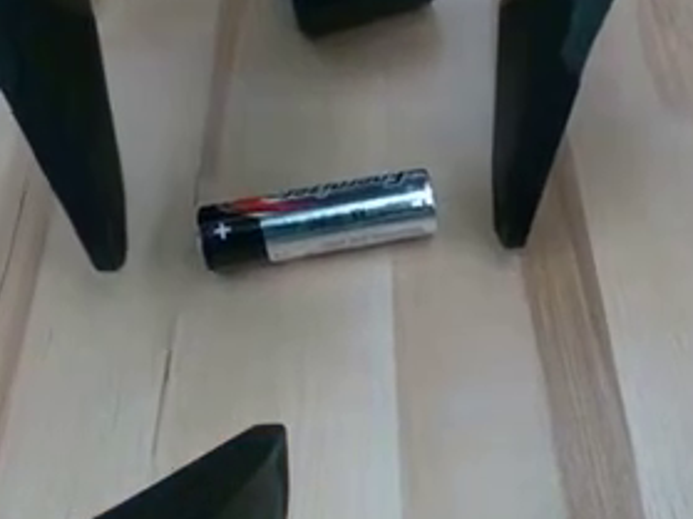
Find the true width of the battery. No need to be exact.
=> Roughly 14 mm
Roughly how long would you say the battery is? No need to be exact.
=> Roughly 50 mm
